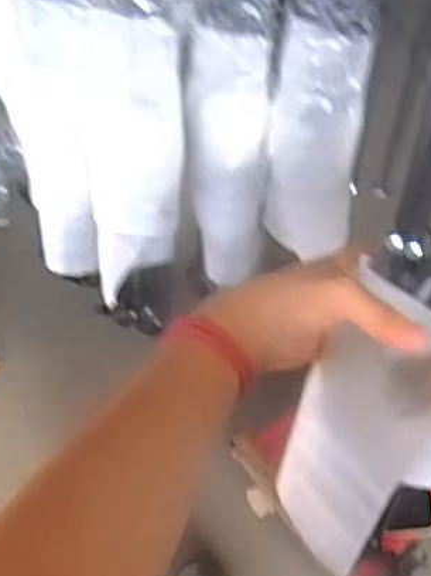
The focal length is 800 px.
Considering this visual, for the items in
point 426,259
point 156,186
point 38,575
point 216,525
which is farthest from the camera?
point 216,525

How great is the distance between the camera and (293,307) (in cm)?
42.5

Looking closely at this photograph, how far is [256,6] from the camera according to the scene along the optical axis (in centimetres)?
51.2

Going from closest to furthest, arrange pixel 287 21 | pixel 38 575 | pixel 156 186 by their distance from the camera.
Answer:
pixel 38 575
pixel 287 21
pixel 156 186

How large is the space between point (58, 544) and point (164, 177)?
306 millimetres

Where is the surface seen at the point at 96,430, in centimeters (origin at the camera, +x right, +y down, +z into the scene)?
(-5.2, 6.3, 35.8)

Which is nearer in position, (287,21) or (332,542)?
(332,542)

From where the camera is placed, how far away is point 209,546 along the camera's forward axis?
3.986ft

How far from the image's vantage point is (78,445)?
1.146 feet

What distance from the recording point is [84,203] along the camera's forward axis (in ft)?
1.979

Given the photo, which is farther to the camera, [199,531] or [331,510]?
[199,531]

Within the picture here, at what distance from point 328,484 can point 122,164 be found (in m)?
0.261

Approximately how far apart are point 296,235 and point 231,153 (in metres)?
0.076

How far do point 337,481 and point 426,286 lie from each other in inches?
4.81

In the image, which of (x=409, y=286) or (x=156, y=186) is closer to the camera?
(x=409, y=286)

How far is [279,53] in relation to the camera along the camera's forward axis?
0.533 m

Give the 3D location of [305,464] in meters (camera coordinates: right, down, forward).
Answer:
(0.053, 0.104, 0.465)

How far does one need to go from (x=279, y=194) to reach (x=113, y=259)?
0.129 metres

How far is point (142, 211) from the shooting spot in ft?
1.909

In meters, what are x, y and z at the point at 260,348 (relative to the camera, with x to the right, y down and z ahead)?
(0.024, 0.032, 0.425)

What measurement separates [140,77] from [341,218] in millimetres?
174

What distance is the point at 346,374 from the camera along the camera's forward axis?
444 mm

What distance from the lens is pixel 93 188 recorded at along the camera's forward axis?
1.944 ft
